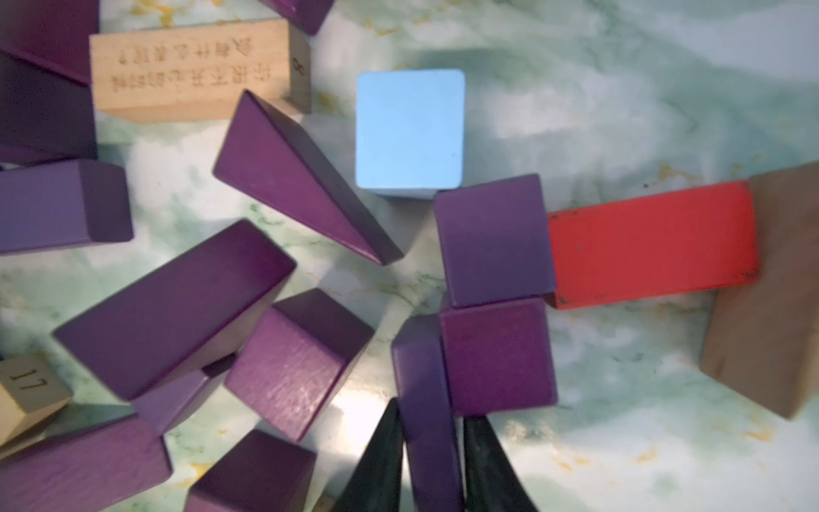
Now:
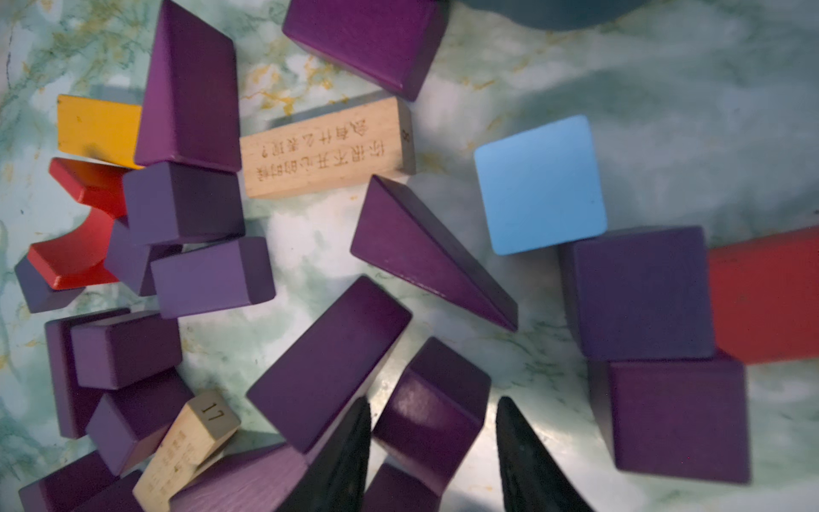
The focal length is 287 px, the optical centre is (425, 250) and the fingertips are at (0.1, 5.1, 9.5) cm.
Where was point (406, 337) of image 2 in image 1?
[287, 287]
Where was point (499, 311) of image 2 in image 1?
[370, 244]
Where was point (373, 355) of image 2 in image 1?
[240, 300]
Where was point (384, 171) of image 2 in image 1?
[268, 97]
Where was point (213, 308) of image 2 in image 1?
[37, 245]
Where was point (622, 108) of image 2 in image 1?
[508, 76]
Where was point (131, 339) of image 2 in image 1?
out of view
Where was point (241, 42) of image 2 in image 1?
out of view
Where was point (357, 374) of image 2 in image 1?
[217, 320]
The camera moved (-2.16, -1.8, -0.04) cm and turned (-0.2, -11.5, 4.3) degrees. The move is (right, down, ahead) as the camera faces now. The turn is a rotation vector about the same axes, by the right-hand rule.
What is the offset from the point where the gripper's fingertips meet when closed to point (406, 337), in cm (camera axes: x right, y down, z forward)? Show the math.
Match in image 1: (287, 287)
Lens distortion: small
Corrected for the turn = (287, 287) rotated by (0.2, 11.5, -4.3) degrees = (355, 291)
Disparity in x = 355 − 406 = -51 px
Pixels from centre = 355 − 425 = -70 px
Depth = (focal length × move right − pixels from centre × move ahead) / disparity = (287 × (-2.16) − (-70) × (-0.04)) / (-51) = (-619.92 − 2.8) / (-51) = -622.72 / (-51) = 12.2 cm
Right of the camera ≈ -0.8 cm
Down from the camera ≈ 3.5 cm
From the fingertips = (right, down, depth) − fingertips = (-0.8, 3.5, 12.2) − (0.1, 5.1, 9.5) = (-0.9, -1.6, 2.7) cm
Is that point where the fingertips would close? no
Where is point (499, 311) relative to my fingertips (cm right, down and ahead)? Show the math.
Match in image 1: (370, 244)
Lens distortion: small
Corrected for the turn = (370, 244) rotated by (0.2, 11.5, -4.3) degrees = (428, 245)
Disparity in x = 428 − 499 = -71 px
Pixels from centre = 428 − 425 = 3 px
Depth = (focal length × move right − pixels from centre × move ahead) / disparity = (287 × (-2.16) − 3 × (-0.04)) / (-71) = (-619.92 − (-0.12)) / (-71) = -619.8 / (-71) = 8.7 cm
Right of the camera ≈ 2.3 cm
Down from the camera ≈ 1.7 cm
From the fingertips = (right, down, depth) − fingertips = (2.3, 1.7, 8.7) − (0.1, 5.1, 9.5) = (2.2, -3.4, -0.8) cm
Is that point where the fingertips would close? no
